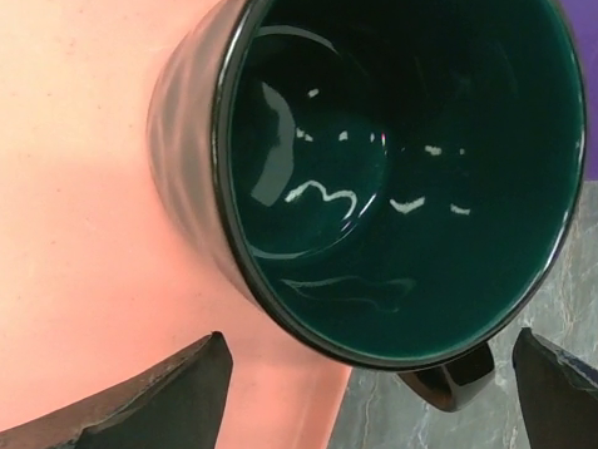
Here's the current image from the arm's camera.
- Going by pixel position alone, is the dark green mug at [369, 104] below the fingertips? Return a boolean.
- false
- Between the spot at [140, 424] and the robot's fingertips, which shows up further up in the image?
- the robot's fingertips
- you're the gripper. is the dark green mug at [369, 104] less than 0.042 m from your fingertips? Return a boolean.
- false
